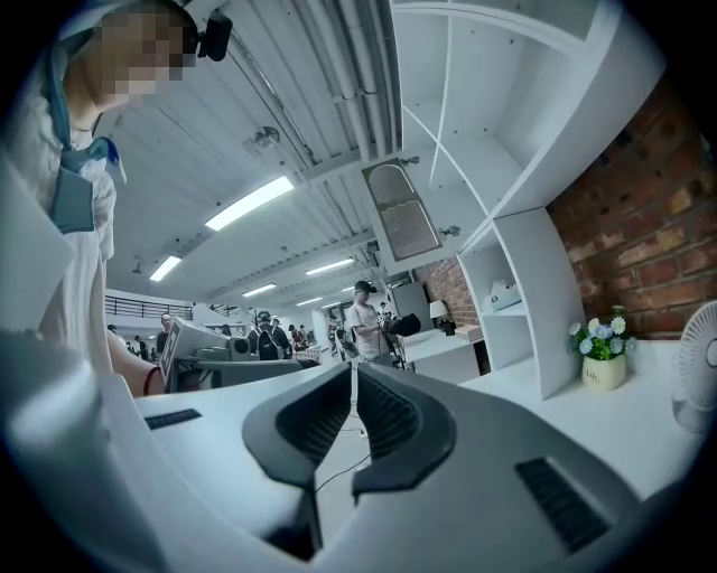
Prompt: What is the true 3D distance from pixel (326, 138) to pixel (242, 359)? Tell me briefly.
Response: About 213.2 cm apart.

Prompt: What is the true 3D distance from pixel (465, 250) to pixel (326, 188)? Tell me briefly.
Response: About 218.3 cm apart.

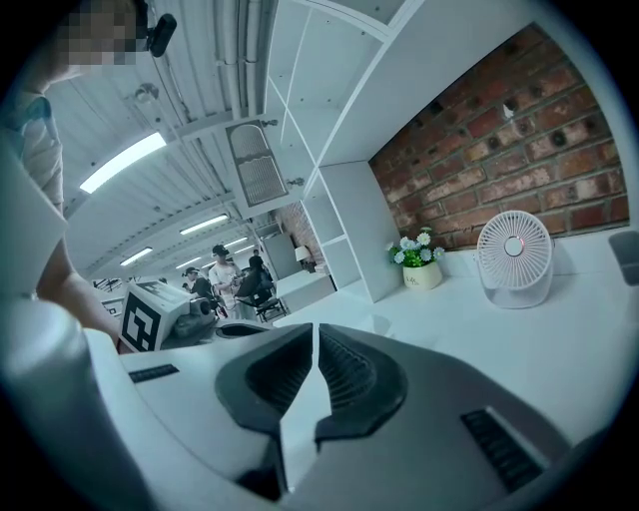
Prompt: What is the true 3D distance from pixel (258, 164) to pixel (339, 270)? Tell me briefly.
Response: About 70.7 cm apart.

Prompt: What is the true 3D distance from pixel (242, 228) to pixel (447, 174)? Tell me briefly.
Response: About 421.6 cm apart.

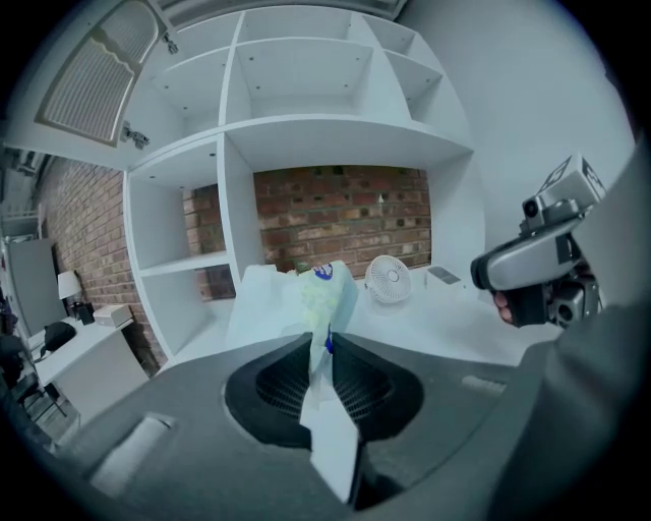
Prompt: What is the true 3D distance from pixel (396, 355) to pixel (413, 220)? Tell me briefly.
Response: About 73.0 cm apart.

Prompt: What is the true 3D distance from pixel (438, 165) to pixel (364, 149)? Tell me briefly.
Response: About 35.5 cm apart.

